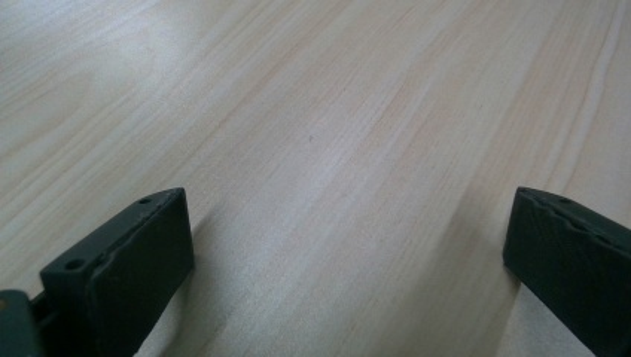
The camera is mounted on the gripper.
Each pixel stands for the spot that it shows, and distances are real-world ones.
Query: Between the spot at pixel (407, 195) and the spot at pixel (378, 121), how far is it?
Result: 3.1 cm
Query: Along the viewing direction, how far away is the spot at pixel (407, 195)?
Result: 10.7 cm
Query: Distance from camera: which is greater, the spot at pixel (459, 183) or the spot at pixel (314, 336)?
Result: the spot at pixel (459, 183)
Query: So is the spot at pixel (378, 121) further from the camera than 6 cm, would you say? Answer yes or no.
Result: yes
Query: In this picture, how far from the camera is the spot at pixel (293, 100)?
Result: 12.5 cm
